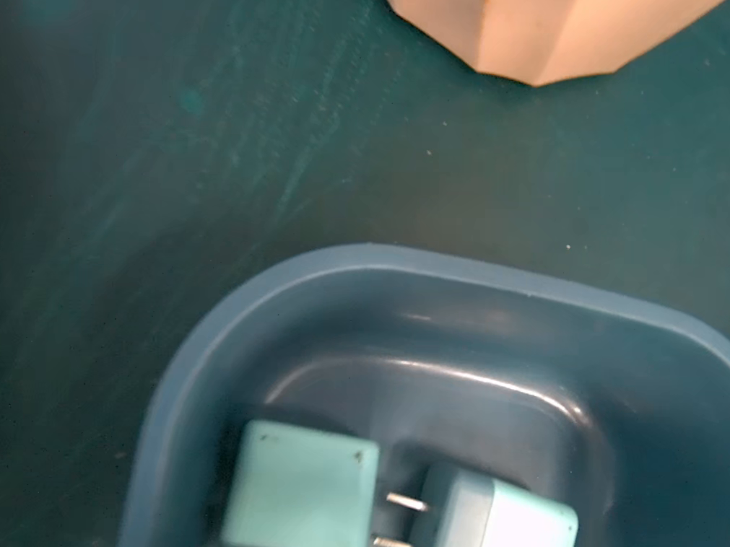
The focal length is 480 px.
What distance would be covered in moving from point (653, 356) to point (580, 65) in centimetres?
9.8

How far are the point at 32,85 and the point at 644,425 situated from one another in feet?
0.743

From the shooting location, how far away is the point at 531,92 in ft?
0.633

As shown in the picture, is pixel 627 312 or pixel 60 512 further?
pixel 60 512

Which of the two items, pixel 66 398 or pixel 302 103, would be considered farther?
pixel 302 103

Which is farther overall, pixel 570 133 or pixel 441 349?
pixel 570 133

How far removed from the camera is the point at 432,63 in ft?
0.620

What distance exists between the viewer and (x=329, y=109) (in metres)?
0.180

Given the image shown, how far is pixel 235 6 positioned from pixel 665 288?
190mm

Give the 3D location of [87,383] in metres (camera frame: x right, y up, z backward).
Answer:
(-0.086, -0.033, -0.153)

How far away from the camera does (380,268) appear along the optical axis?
106 millimetres

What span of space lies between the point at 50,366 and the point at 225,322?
0.275 feet

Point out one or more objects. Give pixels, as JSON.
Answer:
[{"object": "blue bin", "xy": [466, 320]}]

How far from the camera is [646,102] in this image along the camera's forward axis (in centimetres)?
20.2

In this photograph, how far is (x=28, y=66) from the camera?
16.7cm

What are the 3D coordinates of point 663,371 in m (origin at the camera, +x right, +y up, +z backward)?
(0.086, -0.027, -0.134)

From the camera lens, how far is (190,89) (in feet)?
0.571

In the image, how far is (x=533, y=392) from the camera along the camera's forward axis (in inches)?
6.67
